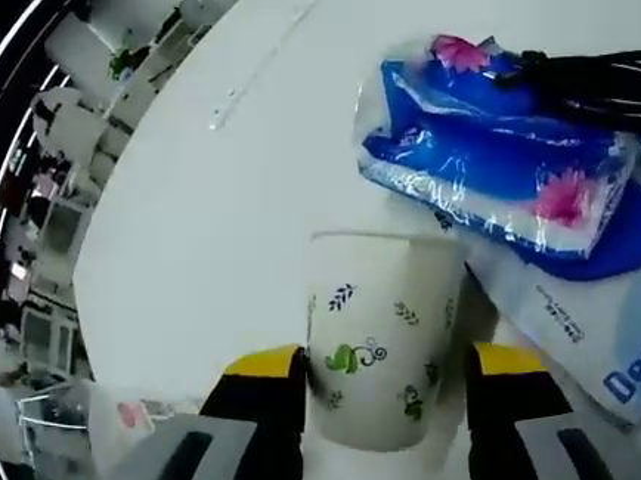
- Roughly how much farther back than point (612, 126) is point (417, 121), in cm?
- Around 7.4cm.
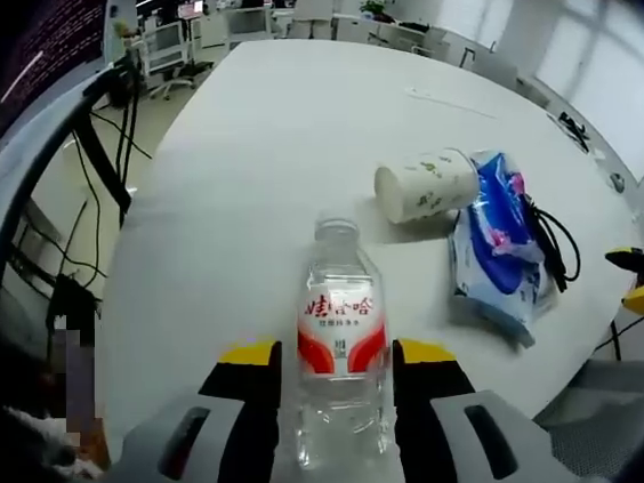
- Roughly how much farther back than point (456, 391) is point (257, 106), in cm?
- Around 27.6cm.
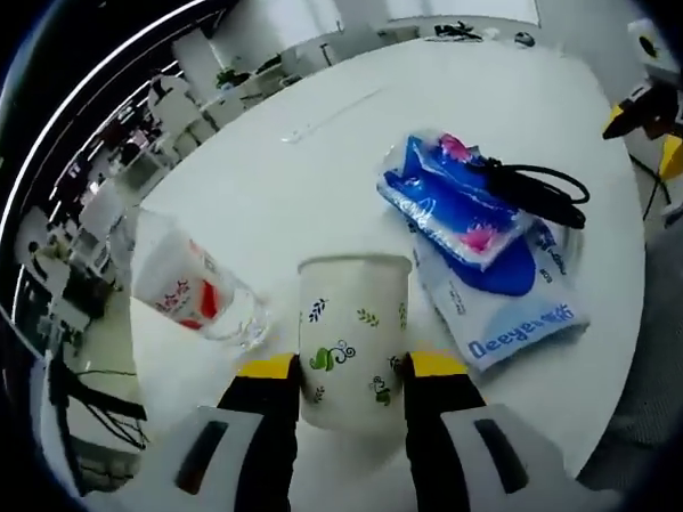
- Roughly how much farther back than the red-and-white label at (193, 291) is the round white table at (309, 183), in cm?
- Around 18.7cm.
